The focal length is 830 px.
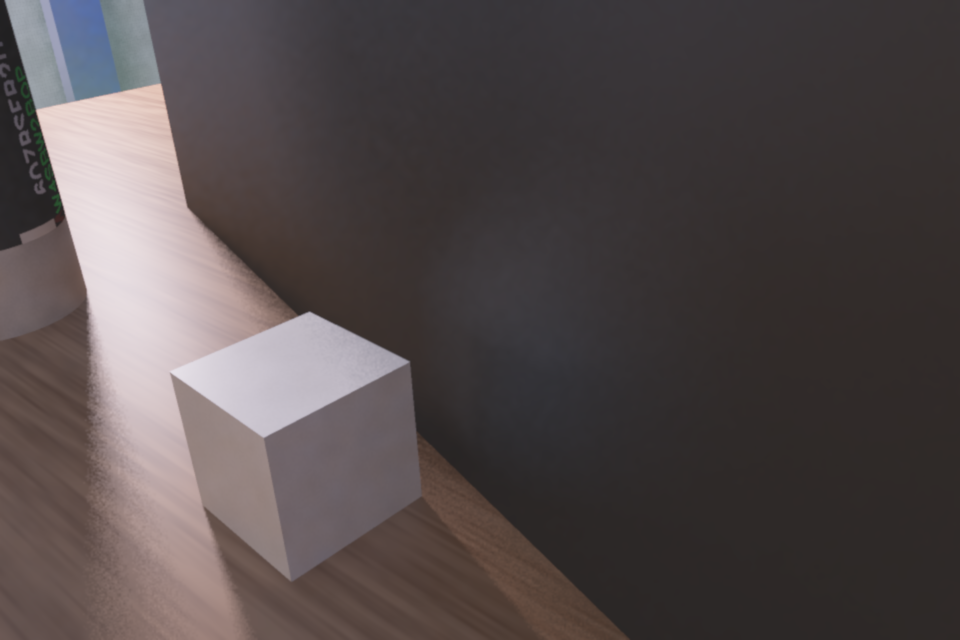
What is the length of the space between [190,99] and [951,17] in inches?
15.73

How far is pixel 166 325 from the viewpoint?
0.376m

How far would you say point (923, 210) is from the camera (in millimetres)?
113

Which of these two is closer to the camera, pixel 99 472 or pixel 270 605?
pixel 270 605

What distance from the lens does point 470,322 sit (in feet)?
0.775

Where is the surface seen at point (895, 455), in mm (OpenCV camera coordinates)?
(64, 21, 128)

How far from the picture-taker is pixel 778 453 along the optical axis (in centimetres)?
14.9

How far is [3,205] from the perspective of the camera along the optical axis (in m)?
0.352

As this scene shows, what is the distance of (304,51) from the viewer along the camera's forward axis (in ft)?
0.932

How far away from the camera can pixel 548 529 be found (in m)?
0.232

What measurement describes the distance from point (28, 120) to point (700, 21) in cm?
32.3

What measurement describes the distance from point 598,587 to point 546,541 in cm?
2.3

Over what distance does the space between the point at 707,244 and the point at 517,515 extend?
12.4 cm

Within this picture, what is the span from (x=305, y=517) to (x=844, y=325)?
15.5cm

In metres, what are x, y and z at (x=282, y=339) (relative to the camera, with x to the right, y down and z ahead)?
(-0.061, 0.006, 0.256)

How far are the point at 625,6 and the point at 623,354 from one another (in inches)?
2.78

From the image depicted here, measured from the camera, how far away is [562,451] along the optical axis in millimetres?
213

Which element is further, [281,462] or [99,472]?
[99,472]

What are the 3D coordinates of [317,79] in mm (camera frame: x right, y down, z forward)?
(-55, -81, 281)

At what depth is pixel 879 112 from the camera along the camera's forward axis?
0.376 ft
